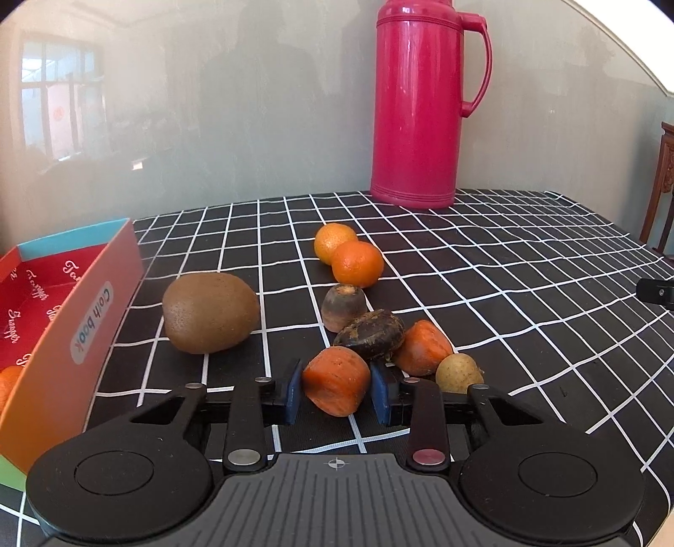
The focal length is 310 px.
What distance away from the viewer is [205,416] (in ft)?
0.287

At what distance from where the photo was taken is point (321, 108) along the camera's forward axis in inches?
16.58

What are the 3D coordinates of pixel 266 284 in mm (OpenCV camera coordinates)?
(-57, -5, 250)

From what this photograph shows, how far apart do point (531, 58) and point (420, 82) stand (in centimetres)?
36.9

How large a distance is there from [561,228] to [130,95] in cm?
68.8

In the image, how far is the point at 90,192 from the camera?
382 mm

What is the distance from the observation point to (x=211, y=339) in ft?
0.539

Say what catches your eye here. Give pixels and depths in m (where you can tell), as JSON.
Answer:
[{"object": "kiwi", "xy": [211, 312], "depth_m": 0.163}, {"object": "orange fruit", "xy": [6, 384]}, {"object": "tall pink thermos", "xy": [417, 105], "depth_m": 0.349}, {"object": "small yellowish fruit", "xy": [458, 373], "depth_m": 0.143}, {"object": "brownish stub", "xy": [342, 308], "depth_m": 0.191}, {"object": "orange carrot chunk", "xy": [335, 384], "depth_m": 0.125}]

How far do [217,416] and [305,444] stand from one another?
5.9 centimetres

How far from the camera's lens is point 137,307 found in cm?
21.7

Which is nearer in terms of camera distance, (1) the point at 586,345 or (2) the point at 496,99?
(1) the point at 586,345

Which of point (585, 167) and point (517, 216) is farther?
point (585, 167)

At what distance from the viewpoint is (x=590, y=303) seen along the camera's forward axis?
22.7 cm

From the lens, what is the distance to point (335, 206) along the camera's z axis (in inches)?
16.06

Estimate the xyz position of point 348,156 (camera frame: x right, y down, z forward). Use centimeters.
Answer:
(1.8, -21.4, 47.1)

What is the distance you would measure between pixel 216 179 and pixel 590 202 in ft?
3.039

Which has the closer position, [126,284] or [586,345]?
[586,345]

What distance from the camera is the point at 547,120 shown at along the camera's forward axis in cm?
49.7
